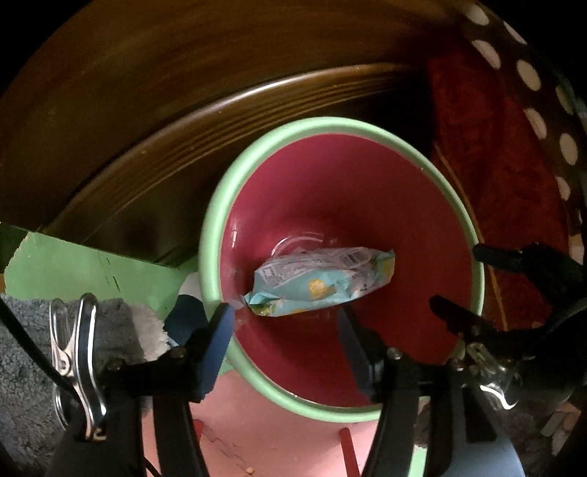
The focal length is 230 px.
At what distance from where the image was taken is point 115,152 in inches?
3.39

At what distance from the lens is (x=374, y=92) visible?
0.17 m

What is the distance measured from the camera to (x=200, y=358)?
0.226 ft

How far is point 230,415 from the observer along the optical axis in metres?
0.32

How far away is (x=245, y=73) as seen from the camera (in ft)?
0.31

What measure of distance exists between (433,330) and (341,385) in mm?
100

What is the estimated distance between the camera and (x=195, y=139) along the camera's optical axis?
0.399 ft

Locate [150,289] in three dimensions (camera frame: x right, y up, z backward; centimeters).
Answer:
(-24.5, -7.3, -35.3)

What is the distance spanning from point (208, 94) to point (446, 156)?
27.3 centimetres

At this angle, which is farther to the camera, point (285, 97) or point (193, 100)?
point (285, 97)

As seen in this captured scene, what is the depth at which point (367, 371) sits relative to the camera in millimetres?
67

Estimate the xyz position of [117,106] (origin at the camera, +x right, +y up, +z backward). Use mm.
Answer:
(-74, 64, -63)

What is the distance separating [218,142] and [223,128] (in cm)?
1.2

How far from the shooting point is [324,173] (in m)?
0.20

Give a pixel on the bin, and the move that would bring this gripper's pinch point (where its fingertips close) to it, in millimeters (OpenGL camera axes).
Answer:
(209, 239), offset (-42, 41, 8)

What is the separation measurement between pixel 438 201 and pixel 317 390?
0.668 ft

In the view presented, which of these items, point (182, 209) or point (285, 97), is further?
point (182, 209)

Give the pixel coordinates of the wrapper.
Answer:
[322, 283]

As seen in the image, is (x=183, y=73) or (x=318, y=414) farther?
(x=318, y=414)
